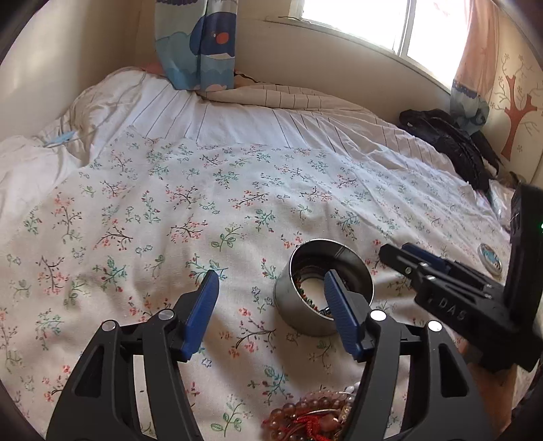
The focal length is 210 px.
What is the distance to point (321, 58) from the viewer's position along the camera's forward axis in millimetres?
744

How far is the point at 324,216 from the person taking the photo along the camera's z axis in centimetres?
30.6

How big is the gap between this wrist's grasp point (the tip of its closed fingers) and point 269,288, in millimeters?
97

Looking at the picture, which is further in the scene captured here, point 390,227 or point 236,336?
point 390,227

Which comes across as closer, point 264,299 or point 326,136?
point 264,299

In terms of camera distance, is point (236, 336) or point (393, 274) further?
point (393, 274)

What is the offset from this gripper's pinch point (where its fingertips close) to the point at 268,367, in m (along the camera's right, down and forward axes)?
(-0.001, 0.091, 0.017)

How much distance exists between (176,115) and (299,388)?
0.674 m

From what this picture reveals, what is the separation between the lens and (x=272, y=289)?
0.723 feet

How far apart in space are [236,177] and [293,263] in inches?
8.00

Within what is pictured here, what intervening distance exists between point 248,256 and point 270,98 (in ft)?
2.248

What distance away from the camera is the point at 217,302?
7.03 inches

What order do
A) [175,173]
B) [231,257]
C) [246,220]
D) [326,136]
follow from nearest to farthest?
[231,257], [246,220], [175,173], [326,136]

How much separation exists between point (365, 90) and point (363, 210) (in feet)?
2.939

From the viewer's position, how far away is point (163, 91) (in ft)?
1.737

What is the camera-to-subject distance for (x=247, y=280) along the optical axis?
8.37 inches

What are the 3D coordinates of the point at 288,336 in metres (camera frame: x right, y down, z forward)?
(0.019, 0.115, 0.184)

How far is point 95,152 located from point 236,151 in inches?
12.60

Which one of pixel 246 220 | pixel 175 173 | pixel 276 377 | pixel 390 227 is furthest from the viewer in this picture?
pixel 175 173

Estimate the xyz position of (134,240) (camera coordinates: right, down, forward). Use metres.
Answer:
(-0.171, 0.025, 0.226)

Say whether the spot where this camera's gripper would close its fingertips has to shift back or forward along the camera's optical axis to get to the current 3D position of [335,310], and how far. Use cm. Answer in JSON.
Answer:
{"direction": "back", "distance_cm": 3.4}

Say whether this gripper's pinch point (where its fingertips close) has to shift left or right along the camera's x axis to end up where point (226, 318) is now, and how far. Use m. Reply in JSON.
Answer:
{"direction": "left", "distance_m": 0.038}

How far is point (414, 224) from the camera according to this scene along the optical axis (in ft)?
1.076

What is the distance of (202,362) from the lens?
0.144 metres

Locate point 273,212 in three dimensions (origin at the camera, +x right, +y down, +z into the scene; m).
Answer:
(0.005, -0.012, 0.293)

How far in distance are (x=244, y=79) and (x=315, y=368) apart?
38.98 inches

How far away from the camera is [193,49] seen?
544 mm
